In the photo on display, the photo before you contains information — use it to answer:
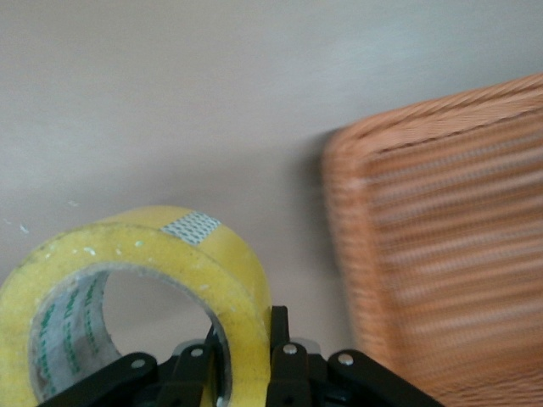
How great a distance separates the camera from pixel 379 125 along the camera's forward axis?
0.228m

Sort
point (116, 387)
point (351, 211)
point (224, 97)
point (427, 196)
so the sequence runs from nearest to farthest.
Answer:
point (116, 387), point (351, 211), point (224, 97), point (427, 196)

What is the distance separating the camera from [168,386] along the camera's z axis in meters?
0.092

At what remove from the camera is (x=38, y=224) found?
292 mm

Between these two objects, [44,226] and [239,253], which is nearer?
[239,253]

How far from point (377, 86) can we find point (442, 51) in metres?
0.058

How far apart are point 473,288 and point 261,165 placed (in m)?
0.235

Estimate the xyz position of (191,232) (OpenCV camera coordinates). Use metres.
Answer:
(-0.031, 0.011, 0.126)

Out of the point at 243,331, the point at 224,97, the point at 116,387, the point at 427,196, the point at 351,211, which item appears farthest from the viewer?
the point at 427,196

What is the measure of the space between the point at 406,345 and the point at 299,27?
311mm

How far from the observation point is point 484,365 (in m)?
0.336

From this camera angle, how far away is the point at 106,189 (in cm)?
28.6

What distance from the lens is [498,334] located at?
32.7cm

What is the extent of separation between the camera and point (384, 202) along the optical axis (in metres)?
0.291

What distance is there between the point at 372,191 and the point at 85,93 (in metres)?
0.255

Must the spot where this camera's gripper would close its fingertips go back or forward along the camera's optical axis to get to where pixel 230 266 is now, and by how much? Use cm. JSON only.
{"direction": "back", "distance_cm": 4.0}

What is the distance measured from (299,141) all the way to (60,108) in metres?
0.200

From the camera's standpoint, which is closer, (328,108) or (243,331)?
(243,331)

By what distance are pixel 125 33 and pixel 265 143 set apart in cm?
14.1

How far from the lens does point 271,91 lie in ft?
0.884

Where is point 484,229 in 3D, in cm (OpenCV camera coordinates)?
(19.5, 2.3, 30.0)

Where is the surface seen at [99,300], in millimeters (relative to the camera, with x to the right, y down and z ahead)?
(-88, 48, 164)

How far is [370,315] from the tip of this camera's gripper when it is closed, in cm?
13.1

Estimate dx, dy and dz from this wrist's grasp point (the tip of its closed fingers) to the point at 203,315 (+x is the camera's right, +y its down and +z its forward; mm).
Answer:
(-57, 46, 150)

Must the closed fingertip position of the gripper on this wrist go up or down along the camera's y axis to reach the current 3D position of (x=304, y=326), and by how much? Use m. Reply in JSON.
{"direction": "down", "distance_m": 0.058}

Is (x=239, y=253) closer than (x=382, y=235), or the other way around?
(x=239, y=253)

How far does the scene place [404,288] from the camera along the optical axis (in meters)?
0.311
